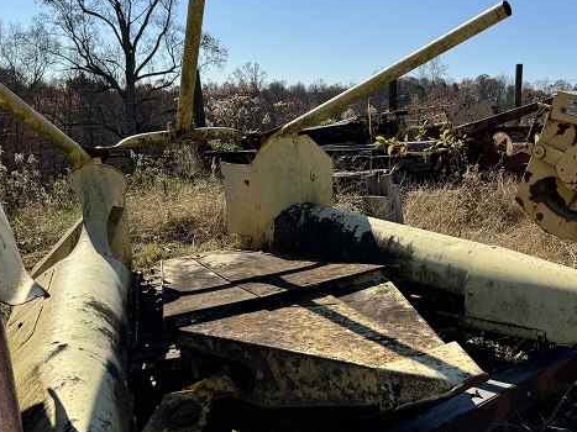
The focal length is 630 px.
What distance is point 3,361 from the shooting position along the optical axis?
4.73ft

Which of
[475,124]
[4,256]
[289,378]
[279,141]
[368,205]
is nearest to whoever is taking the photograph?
[4,256]

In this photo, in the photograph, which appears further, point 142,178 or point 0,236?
point 142,178

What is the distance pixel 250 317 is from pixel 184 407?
16.1 inches

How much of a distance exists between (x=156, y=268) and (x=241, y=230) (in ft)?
4.08

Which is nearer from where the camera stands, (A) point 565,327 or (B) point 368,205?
(A) point 565,327

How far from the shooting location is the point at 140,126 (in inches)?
808

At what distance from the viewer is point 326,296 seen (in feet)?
8.47

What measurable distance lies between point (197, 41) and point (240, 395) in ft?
4.64

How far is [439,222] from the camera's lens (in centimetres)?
580

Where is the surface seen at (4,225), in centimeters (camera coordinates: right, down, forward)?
(-86, 3, 203)

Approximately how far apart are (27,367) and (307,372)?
2.96 ft

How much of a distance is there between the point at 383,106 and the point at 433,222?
18513 mm

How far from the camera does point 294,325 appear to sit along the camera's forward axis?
2280mm

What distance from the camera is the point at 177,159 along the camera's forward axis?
9648mm

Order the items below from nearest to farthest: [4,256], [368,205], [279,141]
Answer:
[4,256] → [279,141] → [368,205]

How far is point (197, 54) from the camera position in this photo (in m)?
2.67

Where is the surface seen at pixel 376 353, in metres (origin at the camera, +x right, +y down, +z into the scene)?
(0.28, 0.44, 1.98)

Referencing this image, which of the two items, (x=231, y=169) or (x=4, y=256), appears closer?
(x=4, y=256)

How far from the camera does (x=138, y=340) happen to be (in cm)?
276

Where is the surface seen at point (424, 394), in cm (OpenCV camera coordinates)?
(40, 53, 181)

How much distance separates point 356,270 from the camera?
8.95ft

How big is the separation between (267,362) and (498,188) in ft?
15.7
